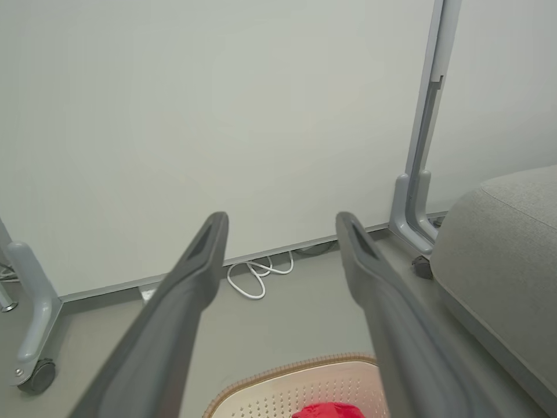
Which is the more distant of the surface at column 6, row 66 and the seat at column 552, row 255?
The surface at column 6, row 66.
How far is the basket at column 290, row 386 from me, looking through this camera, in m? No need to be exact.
0.44 meters.
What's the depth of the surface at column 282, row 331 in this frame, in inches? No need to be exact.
26 inches.
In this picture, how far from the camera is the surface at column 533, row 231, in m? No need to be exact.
0.41 meters.
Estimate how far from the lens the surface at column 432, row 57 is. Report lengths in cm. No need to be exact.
66 centimeters.
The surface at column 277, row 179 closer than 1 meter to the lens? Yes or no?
Yes.
